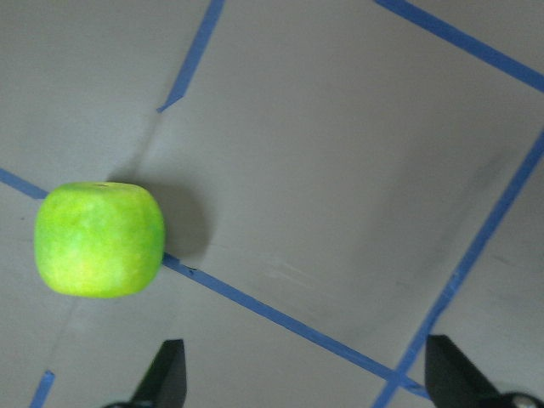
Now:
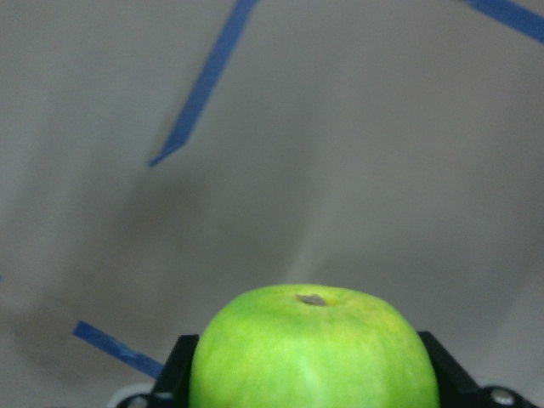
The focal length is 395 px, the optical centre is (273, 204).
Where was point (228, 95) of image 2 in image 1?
[213, 62]
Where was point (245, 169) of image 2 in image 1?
[226, 115]
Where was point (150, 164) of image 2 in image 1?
[158, 111]
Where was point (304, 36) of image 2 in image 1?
[267, 20]
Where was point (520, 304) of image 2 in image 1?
[412, 208]
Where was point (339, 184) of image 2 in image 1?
[291, 126]
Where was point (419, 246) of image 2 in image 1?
[345, 169]
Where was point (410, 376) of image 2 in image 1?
moved
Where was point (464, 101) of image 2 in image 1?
[375, 67]
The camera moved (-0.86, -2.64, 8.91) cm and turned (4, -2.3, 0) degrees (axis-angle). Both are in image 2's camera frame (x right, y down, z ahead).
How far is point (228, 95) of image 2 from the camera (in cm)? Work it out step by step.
In image 1: (213, 62)
Lens distortion: small
Corrected for the turn = (213, 62) rotated by (-4, 2.3, 0) degrees = (230, 93)
Parallax in x = 230 − 228 = 2 px, too small to triangulate
Estimated depth ≈ 19.7 cm
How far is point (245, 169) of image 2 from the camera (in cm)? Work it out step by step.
In image 1: (226, 115)
Lens distortion: small
Corrected for the turn = (226, 115) rotated by (-4, 2.3, 0) degrees = (243, 144)
Parallax in y = 144 − 169 = -25 px
Pixels from centre = 144 − 204 = -60 px
Depth = (focal length × move down − pixels from centre × move ahead) / parallax = (395 × (-2.64) − (-60) × 8.91) / (-25) = (-1042.8 − (-534.6)) / (-25) = -508.2 / (-25) = 20.3 cm
